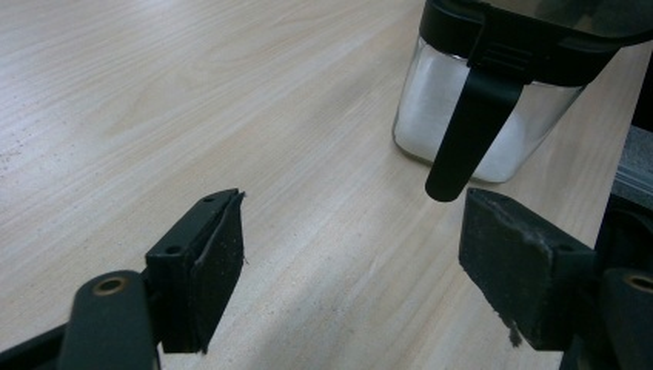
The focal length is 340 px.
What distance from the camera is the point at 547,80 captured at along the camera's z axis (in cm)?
12.4

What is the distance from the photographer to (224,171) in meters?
0.183

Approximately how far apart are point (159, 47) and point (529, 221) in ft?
0.880

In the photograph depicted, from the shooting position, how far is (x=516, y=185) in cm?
18.8

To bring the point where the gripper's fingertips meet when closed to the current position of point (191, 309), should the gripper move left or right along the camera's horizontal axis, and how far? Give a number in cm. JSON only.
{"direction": "left", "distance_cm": 3.6}

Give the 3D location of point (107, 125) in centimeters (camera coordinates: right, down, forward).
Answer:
(-13.2, -3.6, 19.9)

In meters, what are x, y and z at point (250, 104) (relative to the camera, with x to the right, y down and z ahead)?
(-0.050, -0.053, 0.217)

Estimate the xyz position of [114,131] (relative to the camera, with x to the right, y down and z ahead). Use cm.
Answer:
(-12.5, -3.2, 19.6)

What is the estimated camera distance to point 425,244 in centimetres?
16.4

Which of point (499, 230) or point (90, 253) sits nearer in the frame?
point (499, 230)

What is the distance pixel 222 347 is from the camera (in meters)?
0.131

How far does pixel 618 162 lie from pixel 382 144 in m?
0.146

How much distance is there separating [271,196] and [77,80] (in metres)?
0.164

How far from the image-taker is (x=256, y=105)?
21.6cm

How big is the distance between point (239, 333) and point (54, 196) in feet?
0.395

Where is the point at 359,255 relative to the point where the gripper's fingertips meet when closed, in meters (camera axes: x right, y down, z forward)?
(0.006, 0.026, 0.045)

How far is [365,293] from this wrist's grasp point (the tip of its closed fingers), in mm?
53

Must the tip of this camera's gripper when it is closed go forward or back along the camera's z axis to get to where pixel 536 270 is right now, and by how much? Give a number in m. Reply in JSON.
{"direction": "back", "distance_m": 0.043}

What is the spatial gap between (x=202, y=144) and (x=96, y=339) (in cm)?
15.5

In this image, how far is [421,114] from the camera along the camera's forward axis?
0.166 metres

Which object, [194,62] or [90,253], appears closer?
[90,253]

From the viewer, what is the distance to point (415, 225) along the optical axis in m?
0.170

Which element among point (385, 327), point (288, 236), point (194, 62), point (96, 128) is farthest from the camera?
point (194, 62)

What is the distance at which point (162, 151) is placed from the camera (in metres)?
0.189

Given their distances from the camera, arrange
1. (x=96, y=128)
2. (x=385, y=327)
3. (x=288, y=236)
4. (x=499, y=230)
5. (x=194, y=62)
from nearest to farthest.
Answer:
1. (x=499, y=230)
2. (x=385, y=327)
3. (x=288, y=236)
4. (x=96, y=128)
5. (x=194, y=62)

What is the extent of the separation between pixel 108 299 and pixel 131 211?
11.9cm
